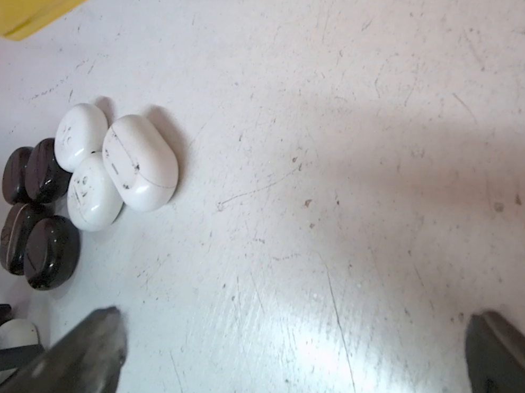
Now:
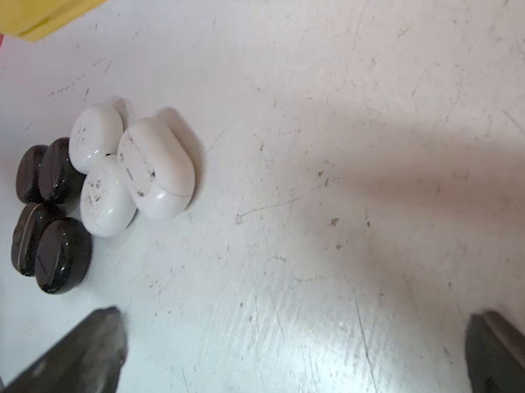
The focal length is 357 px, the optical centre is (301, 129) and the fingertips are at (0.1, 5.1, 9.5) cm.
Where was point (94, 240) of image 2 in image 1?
[82, 236]
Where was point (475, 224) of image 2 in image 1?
[430, 196]
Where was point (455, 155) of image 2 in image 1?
[413, 136]
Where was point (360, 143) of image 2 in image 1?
[329, 129]
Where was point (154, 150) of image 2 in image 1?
[138, 144]
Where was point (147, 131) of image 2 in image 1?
[131, 128]
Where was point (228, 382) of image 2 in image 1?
[213, 358]
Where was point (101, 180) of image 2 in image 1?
[88, 176]
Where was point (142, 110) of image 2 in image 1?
[126, 108]
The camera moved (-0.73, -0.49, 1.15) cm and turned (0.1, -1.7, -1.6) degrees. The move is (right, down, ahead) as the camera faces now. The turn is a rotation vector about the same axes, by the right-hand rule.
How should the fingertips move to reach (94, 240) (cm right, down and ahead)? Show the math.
Same point in image 1: (82, 236)
Lens distortion: small
Corrected for the turn = (82, 236) rotated by (-0.1, 1.7, 1.6) degrees = (93, 229)
Parallax in y = 229 - 240 = -11 px
Pixels from centre = 229 - 129 = 100 px
Depth = (focal length * move down - pixels from centre * move ahead) / parallax = (357 * (-0.49) - 100 * 1.15) / (-11) = (-174.93 - 115) / (-11) = -289.93 / (-11) = 26.4 cm
Right of the camera ≈ -15.3 cm
Down from the camera ≈ 7.7 cm
From the fingertips = (right, down, depth) - fingertips = (-15.3, 7.7, 26.4) - (0.1, 5.1, 9.5) = (-15.4, 2.6, 16.9) cm
Between the fingers? no
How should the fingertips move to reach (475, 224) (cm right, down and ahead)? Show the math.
Same point in image 1: (430, 196)
Lens distortion: small
Corrected for the turn = (430, 196) rotated by (-0.1, 1.7, 1.6) degrees = (440, 201)
Parallax in x = 440 - 475 = -35 px
Pixels from centre = 440 - 301 = 139 px
Depth = (focal length * move right - pixels from centre * move ahead) / parallax = (357 * (-0.73) - 139 * 1.15) / (-35) = (-260.61 - 159.85) / (-35) = -420.46 / (-35) = 12.0 cm
Right of the camera ≈ 5.9 cm
Down from the camera ≈ 3.0 cm
From the fingertips = (right, down, depth) - fingertips = (5.9, 3.0, 12.0) - (0.1, 5.1, 9.5) = (5.8, -2.1, 2.5) cm
Between the fingers? no
